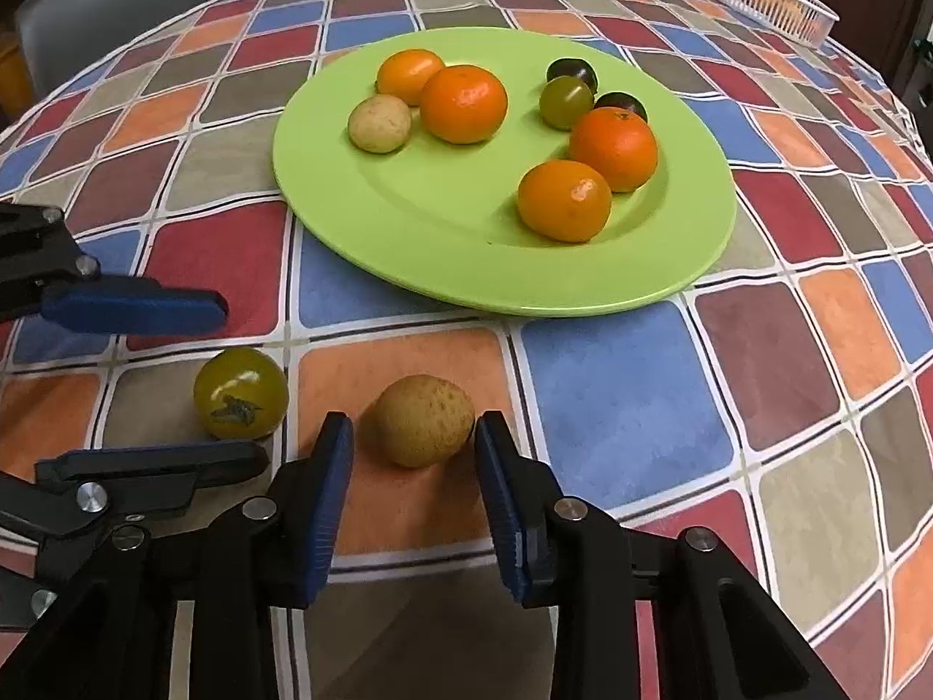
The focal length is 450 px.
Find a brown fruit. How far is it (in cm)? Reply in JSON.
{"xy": [424, 421], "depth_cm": 11.4}
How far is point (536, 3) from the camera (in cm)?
34.5
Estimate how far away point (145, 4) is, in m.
0.582
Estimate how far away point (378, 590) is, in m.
0.106
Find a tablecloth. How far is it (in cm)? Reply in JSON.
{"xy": [619, 406], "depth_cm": 13.4}
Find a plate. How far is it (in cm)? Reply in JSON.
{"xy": [685, 267], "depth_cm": 14.0}
